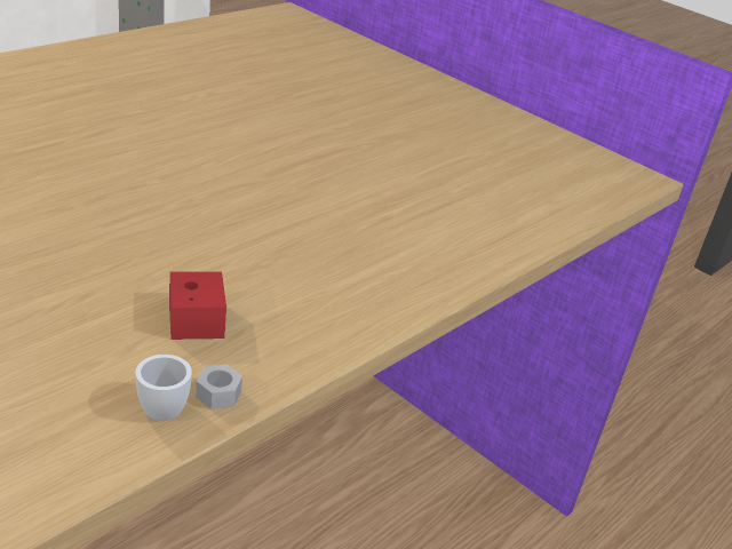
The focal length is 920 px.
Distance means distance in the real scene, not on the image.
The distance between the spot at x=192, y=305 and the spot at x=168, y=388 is 0.131 metres.
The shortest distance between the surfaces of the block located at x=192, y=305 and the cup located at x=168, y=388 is 0.079 metres.
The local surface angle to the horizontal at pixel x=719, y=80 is 89°.
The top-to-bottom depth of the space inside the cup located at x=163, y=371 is 0.036 metres.
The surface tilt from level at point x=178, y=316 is 90°.
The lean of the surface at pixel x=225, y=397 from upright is 2°.
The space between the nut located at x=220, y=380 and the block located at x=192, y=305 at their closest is 0.066 metres.
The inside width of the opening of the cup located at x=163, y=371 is 0.041 metres.
